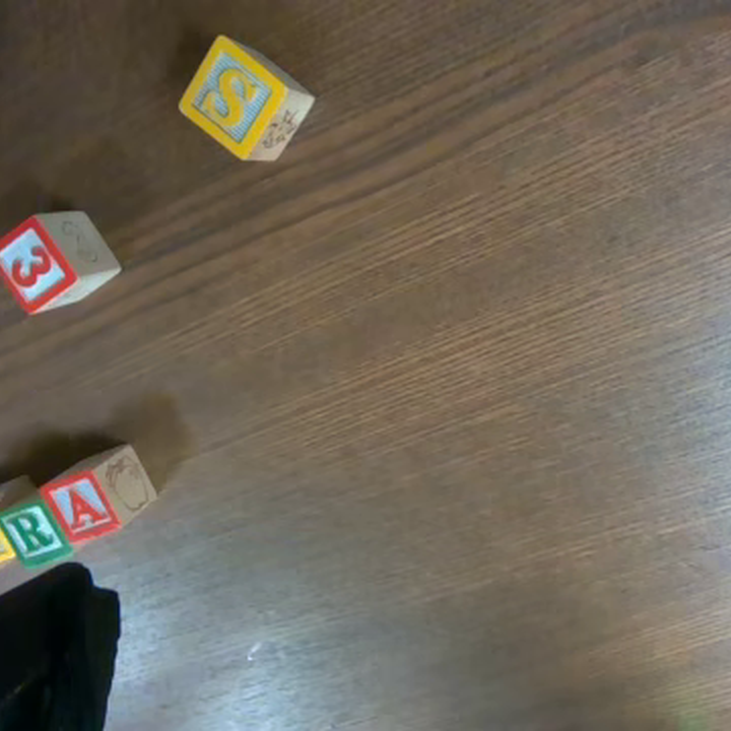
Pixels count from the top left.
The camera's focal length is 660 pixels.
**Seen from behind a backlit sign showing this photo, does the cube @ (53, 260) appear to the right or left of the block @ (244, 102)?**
right

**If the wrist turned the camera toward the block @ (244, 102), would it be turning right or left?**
left

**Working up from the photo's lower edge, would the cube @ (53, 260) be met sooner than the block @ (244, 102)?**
yes

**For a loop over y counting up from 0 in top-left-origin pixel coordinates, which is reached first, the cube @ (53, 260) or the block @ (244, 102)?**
the block

